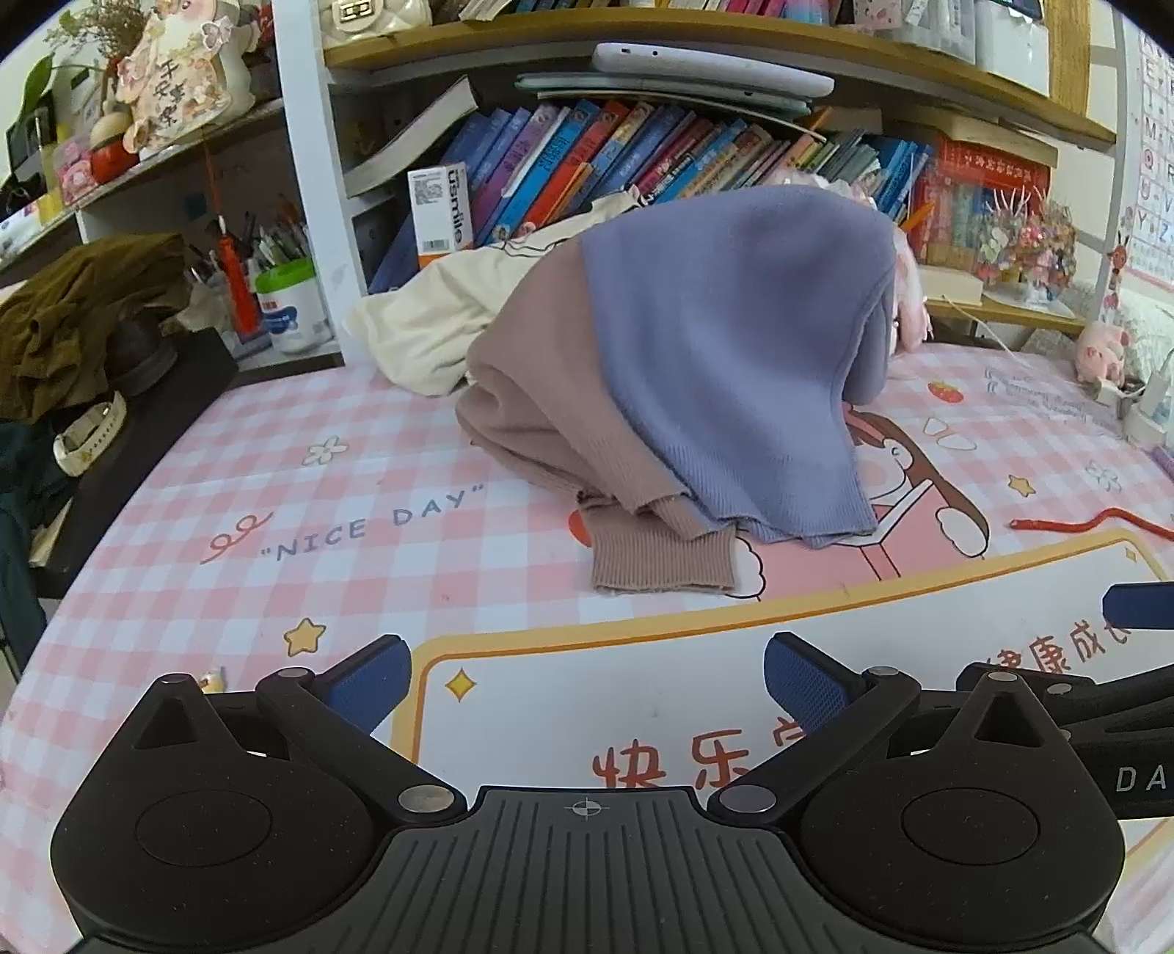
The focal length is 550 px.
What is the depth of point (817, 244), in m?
0.25
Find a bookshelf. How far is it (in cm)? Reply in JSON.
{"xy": [548, 34], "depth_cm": 36.8}
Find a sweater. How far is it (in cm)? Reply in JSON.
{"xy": [743, 312], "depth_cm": 28.8}
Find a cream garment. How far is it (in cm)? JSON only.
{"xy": [417, 329], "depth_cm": 47.4}
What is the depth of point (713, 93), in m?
0.40
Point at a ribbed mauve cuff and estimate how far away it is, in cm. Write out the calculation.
Location: (637, 555)
Edges: (592, 548), (731, 548)
Apparent size = 731 - 592 = 139 px
Physical size ≈ 7.6 cm
Distance from the camera = focal length * physical size / apparent size = 550 * 7.6 / 139 = 30.1 cm
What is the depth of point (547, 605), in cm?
27.7
